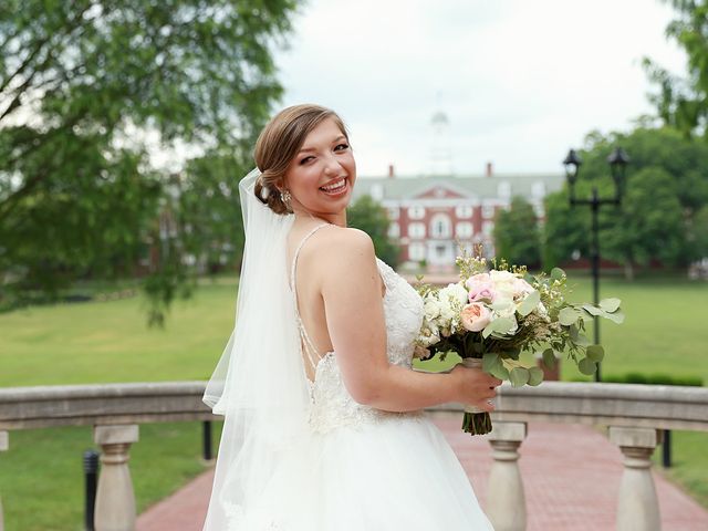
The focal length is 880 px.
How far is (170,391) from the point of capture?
4.57 meters

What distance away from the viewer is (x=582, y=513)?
9.47 m

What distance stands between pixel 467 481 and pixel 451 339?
0.49 m

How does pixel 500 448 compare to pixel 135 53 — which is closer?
pixel 500 448

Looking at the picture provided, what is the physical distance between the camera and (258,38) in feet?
43.3

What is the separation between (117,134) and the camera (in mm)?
12438

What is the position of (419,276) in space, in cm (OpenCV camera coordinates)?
(22, 4, 299)

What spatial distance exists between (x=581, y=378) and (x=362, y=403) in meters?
17.5

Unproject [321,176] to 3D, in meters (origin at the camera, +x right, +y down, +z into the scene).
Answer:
(-0.10, -0.27, 2.66)

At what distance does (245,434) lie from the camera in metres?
2.99

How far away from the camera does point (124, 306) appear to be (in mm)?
53406

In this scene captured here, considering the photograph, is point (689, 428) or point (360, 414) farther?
point (689, 428)

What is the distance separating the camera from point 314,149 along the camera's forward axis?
2662mm

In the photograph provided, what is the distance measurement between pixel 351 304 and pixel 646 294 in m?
58.3

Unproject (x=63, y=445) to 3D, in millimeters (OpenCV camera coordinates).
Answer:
(-4883, 3023, 14820)

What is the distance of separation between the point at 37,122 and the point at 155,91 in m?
2.32

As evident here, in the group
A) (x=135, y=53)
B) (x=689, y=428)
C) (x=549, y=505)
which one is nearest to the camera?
(x=689, y=428)

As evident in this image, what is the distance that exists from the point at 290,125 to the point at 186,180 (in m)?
10.4

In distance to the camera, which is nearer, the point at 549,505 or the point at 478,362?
the point at 478,362

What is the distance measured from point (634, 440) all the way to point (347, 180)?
228cm

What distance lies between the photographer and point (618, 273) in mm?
76625

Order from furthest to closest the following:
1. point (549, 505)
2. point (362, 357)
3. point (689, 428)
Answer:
point (549, 505), point (689, 428), point (362, 357)

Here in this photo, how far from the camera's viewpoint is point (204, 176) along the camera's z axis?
1260cm
